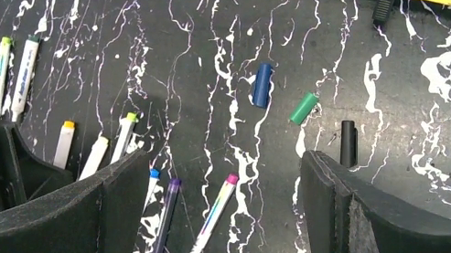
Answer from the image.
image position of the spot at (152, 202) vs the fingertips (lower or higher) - lower
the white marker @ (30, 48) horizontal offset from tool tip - left 24.3 cm
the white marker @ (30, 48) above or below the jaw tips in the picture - above
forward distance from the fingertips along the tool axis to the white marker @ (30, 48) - 25.6 cm
